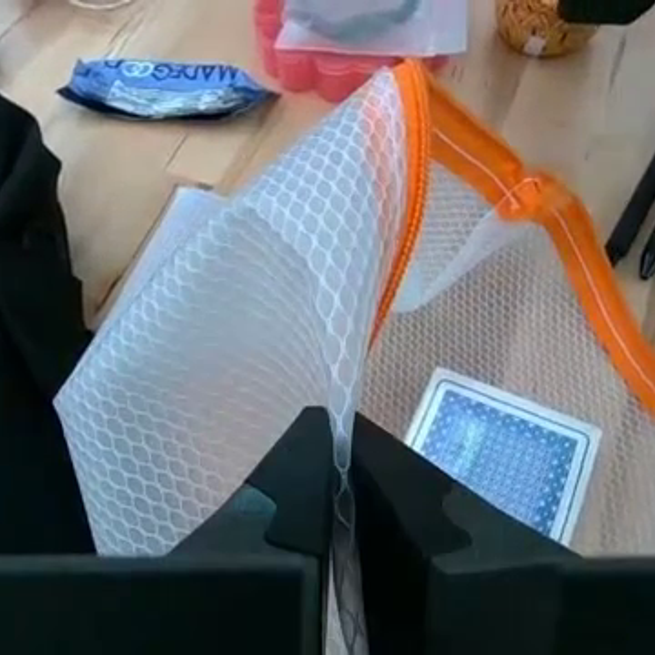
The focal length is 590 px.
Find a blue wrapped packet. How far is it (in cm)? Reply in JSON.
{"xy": [164, 82], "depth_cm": 36.0}
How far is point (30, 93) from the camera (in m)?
0.385
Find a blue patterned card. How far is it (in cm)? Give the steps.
Pixel: (501, 452)
Opposite edges: (414, 418), (584, 487)
Size in the image = sqrt((584 - 414)^2 + (487 - 418)^2) = 183 px
Real size ≈ 7.0 cm
Depth = focal length * real size / size in the image = 590 * 7.0 / 183 = 22.6 cm
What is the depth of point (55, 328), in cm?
23.8
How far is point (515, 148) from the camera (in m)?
0.318
